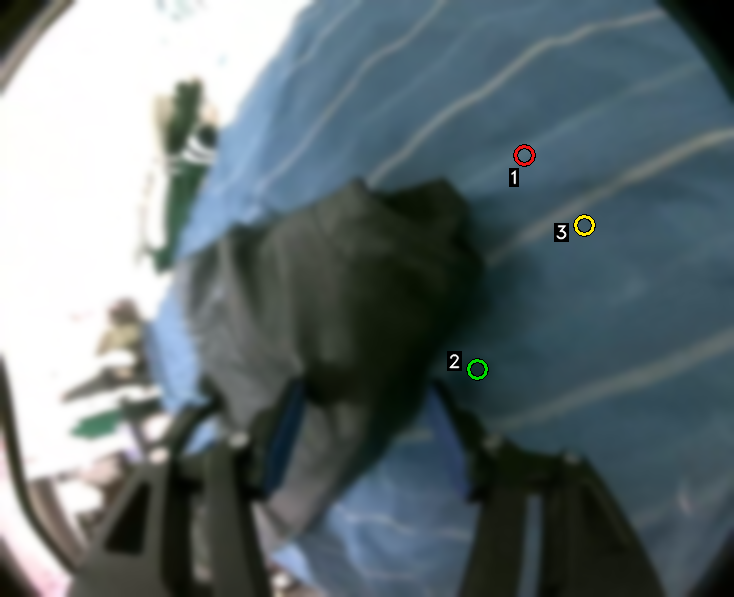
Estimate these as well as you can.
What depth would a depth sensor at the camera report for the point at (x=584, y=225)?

99 mm

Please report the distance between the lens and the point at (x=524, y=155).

111 mm

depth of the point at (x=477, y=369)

146 mm

